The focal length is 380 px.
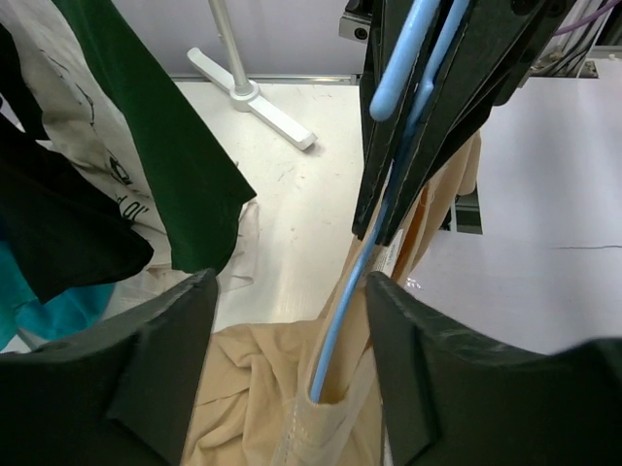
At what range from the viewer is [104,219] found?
14.85 inches

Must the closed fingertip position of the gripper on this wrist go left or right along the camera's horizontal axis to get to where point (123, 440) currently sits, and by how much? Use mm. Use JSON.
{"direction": "left", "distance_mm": 32}

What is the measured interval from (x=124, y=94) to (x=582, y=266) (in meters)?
0.59

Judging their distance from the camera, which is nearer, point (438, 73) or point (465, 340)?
point (465, 340)

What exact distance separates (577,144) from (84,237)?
28.57 inches

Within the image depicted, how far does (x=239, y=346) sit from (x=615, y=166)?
2.081 ft

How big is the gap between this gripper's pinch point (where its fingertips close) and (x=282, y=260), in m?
0.41

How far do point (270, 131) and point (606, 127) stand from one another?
57.2cm

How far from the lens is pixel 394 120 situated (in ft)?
0.40

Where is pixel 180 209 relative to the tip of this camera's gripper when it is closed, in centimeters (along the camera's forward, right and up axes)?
(23.0, -11.7, 4.4)

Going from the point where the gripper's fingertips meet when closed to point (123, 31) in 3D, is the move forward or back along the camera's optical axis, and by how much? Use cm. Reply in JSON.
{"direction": "forward", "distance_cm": 12.3}

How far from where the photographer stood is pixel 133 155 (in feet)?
1.54

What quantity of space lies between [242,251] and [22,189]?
0.983 feet

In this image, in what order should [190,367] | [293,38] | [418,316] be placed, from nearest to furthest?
[418,316], [190,367], [293,38]

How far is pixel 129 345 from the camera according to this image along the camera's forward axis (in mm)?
81

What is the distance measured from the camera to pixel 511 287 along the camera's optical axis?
510 mm

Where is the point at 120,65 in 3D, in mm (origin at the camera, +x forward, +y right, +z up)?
(281, -136, 128)

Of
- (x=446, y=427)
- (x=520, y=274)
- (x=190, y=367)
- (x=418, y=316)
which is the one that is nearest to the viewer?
(x=446, y=427)

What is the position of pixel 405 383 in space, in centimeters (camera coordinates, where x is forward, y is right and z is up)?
(9.3, 2.5, -3.6)

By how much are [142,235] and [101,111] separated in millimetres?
206

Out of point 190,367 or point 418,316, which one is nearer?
point 418,316

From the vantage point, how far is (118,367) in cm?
7.6

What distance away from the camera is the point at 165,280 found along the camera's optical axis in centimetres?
55.1

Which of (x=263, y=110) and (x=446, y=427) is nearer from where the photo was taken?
(x=446, y=427)

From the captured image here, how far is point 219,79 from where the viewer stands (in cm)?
74.1

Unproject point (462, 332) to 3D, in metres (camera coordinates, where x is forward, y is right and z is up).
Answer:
(0.087, 0.036, -0.022)

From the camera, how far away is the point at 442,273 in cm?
52.7
